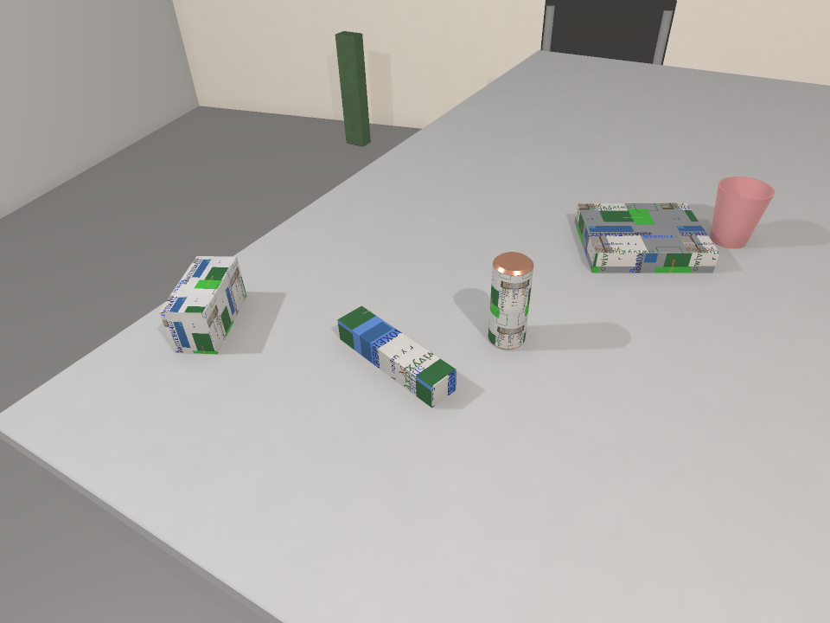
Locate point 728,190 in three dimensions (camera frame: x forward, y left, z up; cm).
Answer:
(102.2, -54.4, 20.9)

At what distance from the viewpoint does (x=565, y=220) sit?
43.76 inches

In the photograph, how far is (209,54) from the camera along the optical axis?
3.507 metres

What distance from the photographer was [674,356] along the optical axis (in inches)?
32.02

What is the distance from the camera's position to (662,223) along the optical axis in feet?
3.325

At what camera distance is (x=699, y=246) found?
0.955m

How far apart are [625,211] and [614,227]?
0.063 metres

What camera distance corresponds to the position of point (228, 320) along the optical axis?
878 millimetres

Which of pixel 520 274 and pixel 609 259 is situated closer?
pixel 520 274

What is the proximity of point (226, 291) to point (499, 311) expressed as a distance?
399 mm

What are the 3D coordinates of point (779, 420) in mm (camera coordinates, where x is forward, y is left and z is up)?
(720, -445, -133)

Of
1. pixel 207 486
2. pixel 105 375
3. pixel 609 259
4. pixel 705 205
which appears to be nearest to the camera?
pixel 207 486

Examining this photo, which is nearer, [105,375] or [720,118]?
[105,375]

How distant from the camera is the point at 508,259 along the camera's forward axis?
77.2 cm

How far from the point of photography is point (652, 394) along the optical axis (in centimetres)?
75.9

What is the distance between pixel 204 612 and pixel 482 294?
0.922m

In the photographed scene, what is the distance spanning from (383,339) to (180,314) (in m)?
0.278

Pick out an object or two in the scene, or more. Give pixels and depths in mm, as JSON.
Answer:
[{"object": "box", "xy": [644, 239], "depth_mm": 976}, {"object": "cup", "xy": [738, 211], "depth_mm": 968}]
